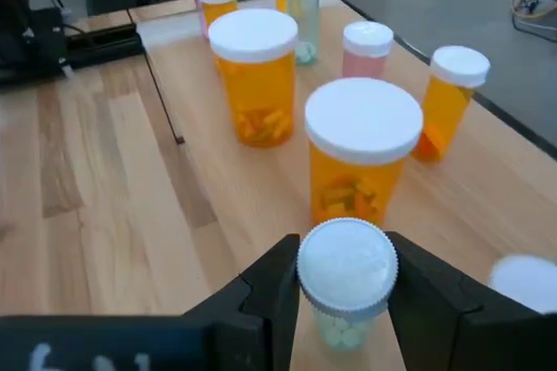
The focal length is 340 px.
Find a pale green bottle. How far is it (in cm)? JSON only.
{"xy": [347, 262], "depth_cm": 9.0}
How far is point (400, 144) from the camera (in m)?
0.121
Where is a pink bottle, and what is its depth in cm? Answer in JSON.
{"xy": [368, 46], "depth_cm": 17.5}
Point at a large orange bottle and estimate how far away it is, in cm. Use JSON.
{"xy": [363, 136], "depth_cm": 12.2}
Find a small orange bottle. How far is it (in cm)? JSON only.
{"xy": [452, 88], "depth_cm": 16.5}
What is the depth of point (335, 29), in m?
0.307
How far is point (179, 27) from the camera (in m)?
0.307
